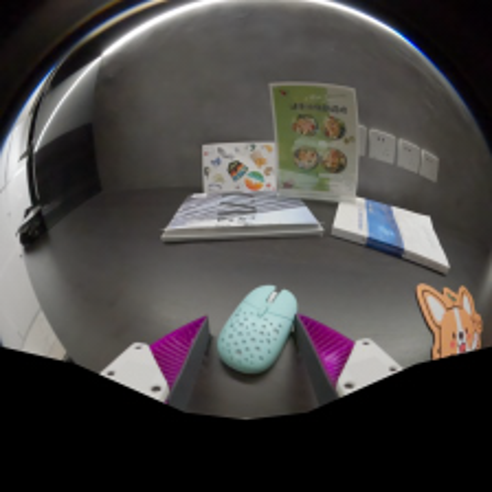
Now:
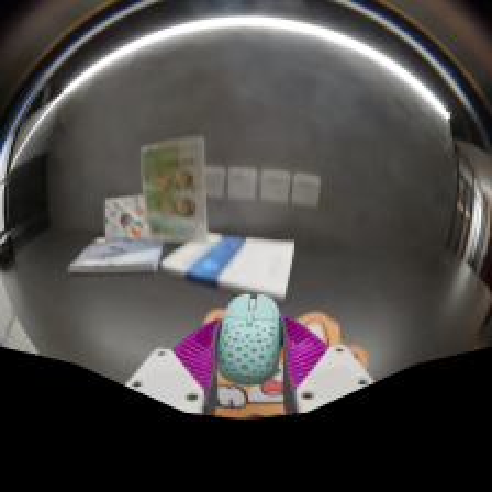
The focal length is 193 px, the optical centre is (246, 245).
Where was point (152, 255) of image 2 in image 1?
[305, 215]
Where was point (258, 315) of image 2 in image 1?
moved
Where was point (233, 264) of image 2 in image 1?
[403, 233]
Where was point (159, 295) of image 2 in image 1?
[352, 269]
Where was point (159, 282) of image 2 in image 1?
[338, 251]
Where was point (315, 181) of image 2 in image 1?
[435, 157]
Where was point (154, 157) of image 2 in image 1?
[292, 96]
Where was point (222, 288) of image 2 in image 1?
[408, 259]
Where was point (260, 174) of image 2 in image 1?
[397, 140]
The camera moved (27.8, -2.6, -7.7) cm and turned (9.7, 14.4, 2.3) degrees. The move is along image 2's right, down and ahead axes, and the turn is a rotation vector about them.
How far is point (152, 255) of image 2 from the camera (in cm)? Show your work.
In image 1: (305, 215)
Lens distortion: too large to triangulate
Depth by eye ≈ 48.9 cm
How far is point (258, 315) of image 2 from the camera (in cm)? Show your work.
In image 1: it moved, so can't triangulate
Depth by eye ≈ 13.0 cm
